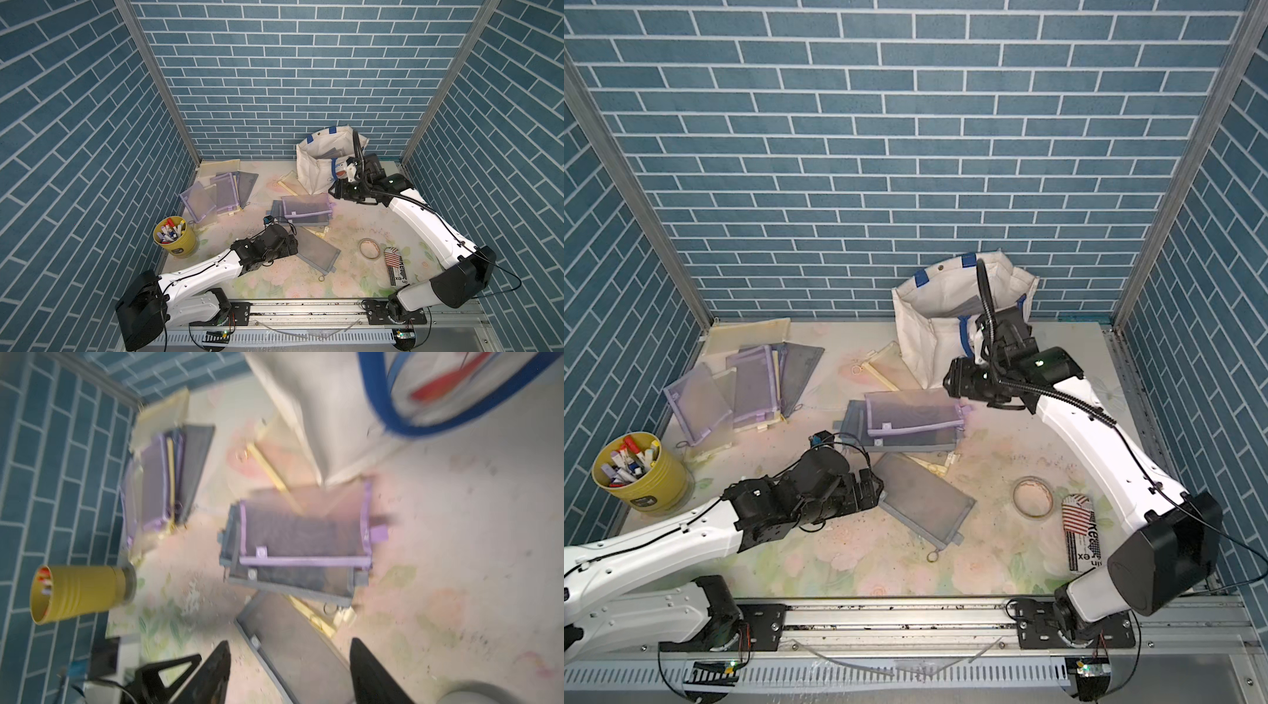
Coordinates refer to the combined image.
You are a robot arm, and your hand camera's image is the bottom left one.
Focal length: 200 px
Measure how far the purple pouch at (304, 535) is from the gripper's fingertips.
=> Distance is 26.3 centimeters.
